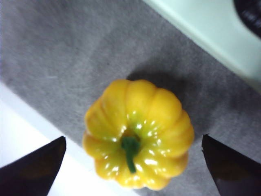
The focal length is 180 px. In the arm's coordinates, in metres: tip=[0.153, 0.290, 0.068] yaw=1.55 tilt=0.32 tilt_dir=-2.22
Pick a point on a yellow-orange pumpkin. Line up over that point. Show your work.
Yellow-orange pumpkin: at (139, 135)
Spot straight below the gripper: (135, 141)
Error right in the image ~ 0.003 m
Error up in the image ~ 0.006 m
Image right, in the arm's axes = (cos(yaw), sin(yaw)) = (cos(1.55), sin(1.55)) = (0.021, 1.000)
Image up, in the arm's axes = (-sin(yaw), cos(yaw)) = (-1.000, 0.021)
Move = error right * image right + error up * image up = 0.003 * (0.021, 1.000) + 0.006 * (-1.000, 0.021) = (-0.006, 0.003) m
Target = tip + move = (0.153, 0.290) + (-0.006, 0.003) = (0.147, 0.293) m
Distance to move = sqrt((-0.006)**2 + 0.003**2) = 0.007 m
Lined up before moving (within 0.02 m)? 0.007 < 0.02, so yes
